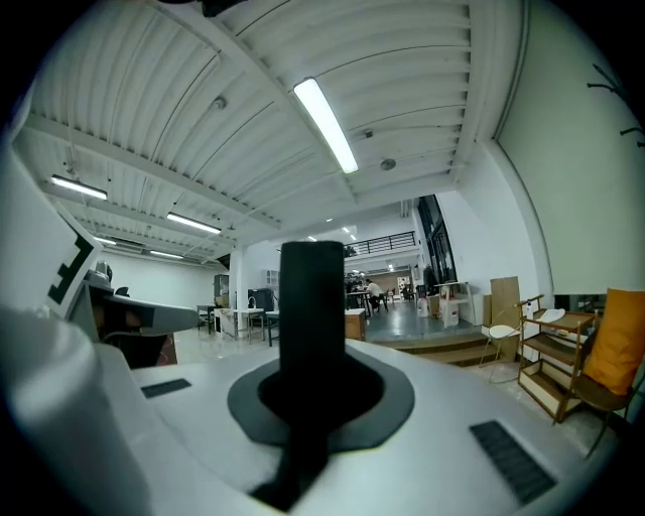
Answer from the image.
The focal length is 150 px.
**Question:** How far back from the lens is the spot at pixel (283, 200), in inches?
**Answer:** 107.4in.

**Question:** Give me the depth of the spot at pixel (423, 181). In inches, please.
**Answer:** 88.5in.

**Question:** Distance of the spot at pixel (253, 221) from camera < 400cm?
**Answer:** Yep.

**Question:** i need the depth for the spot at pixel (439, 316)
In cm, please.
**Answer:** 270.5cm.

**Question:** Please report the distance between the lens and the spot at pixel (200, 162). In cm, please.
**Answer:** 148.2cm.

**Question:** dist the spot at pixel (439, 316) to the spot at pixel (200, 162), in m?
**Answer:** 5.037m.

